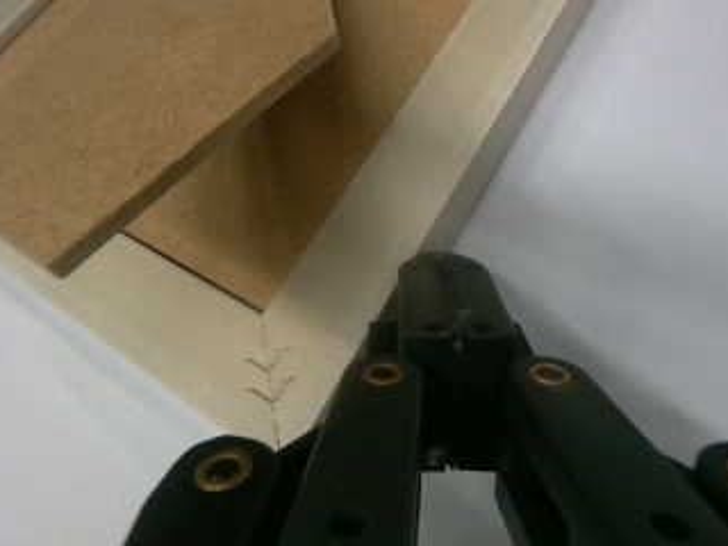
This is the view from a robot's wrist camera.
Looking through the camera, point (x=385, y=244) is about 0.122 meters away.
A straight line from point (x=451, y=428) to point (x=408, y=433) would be 0.022 meters long.
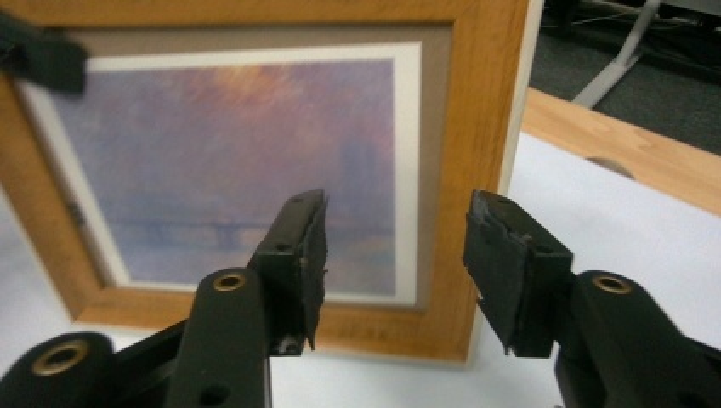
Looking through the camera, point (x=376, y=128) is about 0.150 meters away.
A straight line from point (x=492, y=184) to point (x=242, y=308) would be 0.117 meters long.
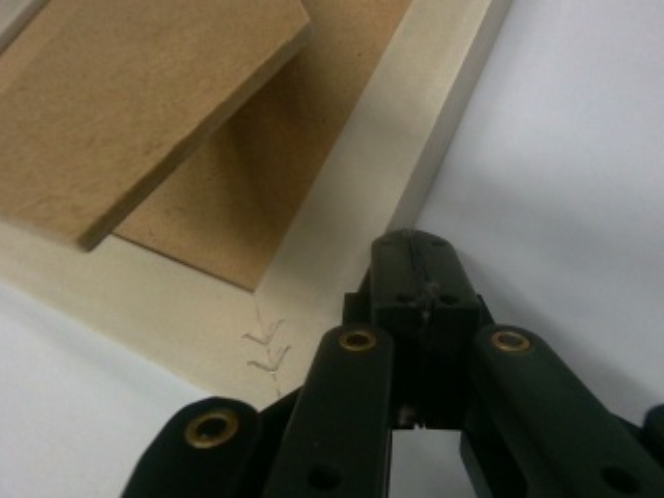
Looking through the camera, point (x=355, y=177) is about 0.128 meters away.
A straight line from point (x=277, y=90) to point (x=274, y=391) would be 0.113 meters long.
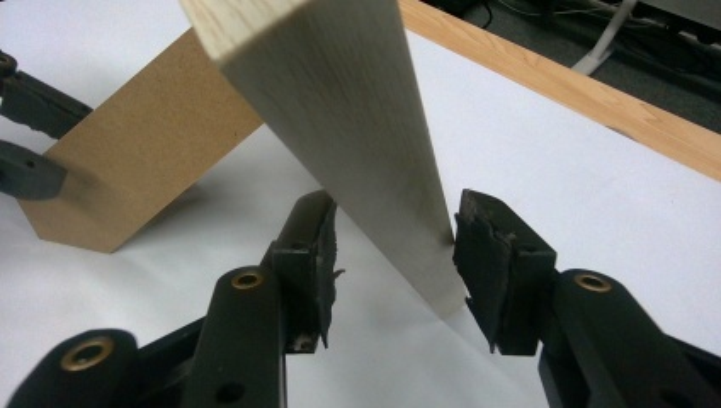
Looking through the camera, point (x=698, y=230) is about 0.253 meters away.
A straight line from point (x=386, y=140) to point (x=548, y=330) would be 0.047 meters long.
